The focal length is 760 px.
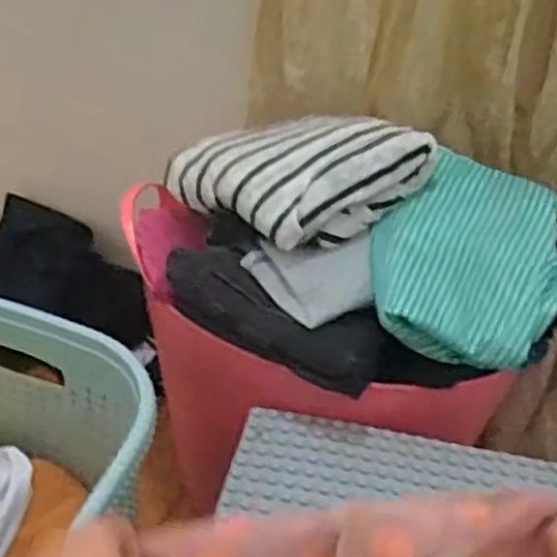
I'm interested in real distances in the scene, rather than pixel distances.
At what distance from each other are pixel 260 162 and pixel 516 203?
0.837ft

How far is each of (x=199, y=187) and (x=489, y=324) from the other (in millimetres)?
327

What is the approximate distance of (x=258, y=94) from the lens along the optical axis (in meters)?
0.964

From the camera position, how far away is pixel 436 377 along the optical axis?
72.6cm

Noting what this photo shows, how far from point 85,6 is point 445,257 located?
0.829m

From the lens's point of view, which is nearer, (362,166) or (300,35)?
(362,166)

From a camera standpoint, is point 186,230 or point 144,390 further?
point 186,230

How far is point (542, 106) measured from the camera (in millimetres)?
809

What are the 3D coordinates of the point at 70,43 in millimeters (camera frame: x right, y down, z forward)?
(-343, -387, 1272)

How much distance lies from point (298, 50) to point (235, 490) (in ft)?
1.738

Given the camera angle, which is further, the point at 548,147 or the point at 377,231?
the point at 548,147

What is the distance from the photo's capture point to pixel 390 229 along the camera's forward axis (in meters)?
0.732

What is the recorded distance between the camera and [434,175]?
29.77 inches

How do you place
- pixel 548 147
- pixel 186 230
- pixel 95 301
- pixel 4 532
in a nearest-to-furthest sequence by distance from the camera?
1. pixel 4 532
2. pixel 548 147
3. pixel 186 230
4. pixel 95 301

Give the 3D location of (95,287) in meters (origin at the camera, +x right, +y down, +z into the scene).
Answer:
(-0.313, 0.016, 1.301)

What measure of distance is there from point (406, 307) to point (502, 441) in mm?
383

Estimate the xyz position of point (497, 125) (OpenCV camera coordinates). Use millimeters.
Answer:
(243, -170, 854)

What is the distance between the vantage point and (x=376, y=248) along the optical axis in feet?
2.380

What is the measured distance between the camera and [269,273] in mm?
741

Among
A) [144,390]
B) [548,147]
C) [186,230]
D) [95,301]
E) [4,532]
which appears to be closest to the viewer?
[144,390]

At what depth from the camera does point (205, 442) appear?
1.036m

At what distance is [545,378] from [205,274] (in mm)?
461

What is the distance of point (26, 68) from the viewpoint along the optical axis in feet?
4.144
